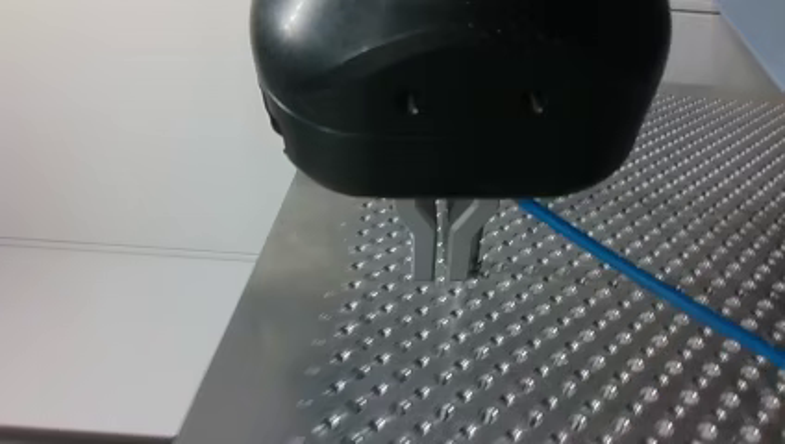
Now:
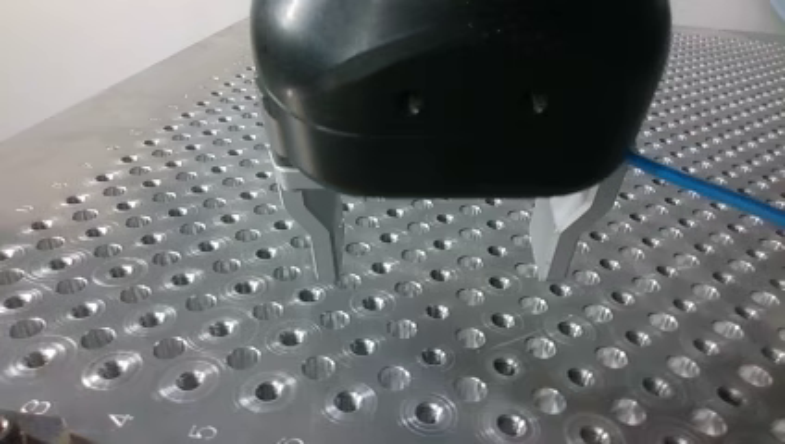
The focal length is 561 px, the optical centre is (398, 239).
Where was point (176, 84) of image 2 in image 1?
[325, 208]
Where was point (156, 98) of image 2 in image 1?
[322, 230]
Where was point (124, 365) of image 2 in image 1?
out of view
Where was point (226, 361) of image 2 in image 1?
out of view
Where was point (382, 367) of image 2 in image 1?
out of view
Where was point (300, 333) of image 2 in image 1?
out of view
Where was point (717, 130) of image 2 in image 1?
[759, 226]
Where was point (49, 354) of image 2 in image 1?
out of view
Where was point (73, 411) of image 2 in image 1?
out of view
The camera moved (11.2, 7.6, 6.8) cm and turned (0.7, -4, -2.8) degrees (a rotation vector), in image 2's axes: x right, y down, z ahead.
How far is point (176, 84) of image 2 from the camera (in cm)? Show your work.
In image 1: (325, 208)
Lens distortion: small
Corrected for the turn = (325, 208) rotated by (-0.7, 4, 2.8) degrees = (366, 212)
Parallax in x = 366 - 176 = 190 px
Pixels from centre = 366 - 398 = -32 px
Depth = (focal length * move right - pixels from centre * move ahead) / parallax = (561 * 11.2 - (-32) * 6.8) / 190 = (6283.2 - (-217.6)) / 190 = 6500.8 / 190 = 34.2 cm
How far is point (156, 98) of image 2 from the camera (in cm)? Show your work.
In image 1: (322, 230)
Lens distortion: small
Corrected for the turn = (322, 230) rotated by (-0.7, 4, 2.8) degrees = (362, 234)
Parallax in x = 362 - 156 = 206 px
Pixels from centre = 362 - 398 = -36 px
Depth = (focal length * move right - pixels from centre * move ahead) / parallax = (561 * 11.2 - (-36) * 6.8) / 206 = (6283.2 - (-244.8)) / 206 = 6528 / 206 = 31.7 cm
